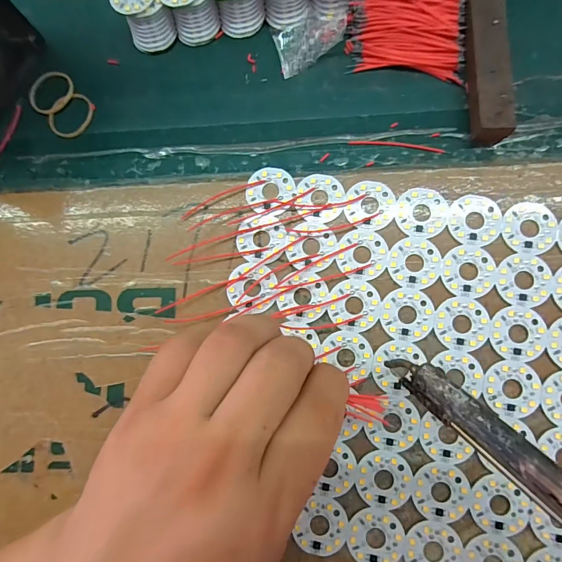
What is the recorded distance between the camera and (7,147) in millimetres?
254

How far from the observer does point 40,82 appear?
25.6cm

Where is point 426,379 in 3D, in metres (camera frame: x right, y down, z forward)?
(0.066, 0.045, 0.168)

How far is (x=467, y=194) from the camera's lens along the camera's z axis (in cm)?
22.1

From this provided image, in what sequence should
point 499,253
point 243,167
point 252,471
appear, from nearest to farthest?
point 252,471 → point 499,253 → point 243,167

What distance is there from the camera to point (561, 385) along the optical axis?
20.3 cm

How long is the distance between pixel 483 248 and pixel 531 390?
83 millimetres

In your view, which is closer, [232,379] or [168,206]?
[232,379]

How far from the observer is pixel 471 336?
0.210 meters

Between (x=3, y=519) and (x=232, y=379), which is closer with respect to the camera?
(x=232, y=379)

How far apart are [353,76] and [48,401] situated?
28.1cm

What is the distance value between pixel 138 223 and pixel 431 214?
0.181m

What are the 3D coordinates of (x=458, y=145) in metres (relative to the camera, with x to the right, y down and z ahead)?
(0.110, -0.084, 0.230)

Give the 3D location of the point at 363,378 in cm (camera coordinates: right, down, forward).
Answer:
(4.7, 5.6, 21.2)

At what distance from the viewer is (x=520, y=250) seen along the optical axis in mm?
214

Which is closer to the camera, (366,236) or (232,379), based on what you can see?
(232,379)

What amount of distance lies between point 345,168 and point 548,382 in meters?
0.168

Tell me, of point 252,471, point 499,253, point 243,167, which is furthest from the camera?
point 243,167

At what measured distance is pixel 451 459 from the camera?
202 millimetres

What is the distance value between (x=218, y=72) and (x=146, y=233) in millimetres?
119

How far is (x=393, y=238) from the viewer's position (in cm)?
22.1

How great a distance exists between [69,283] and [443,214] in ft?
0.768

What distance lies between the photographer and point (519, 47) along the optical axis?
234mm
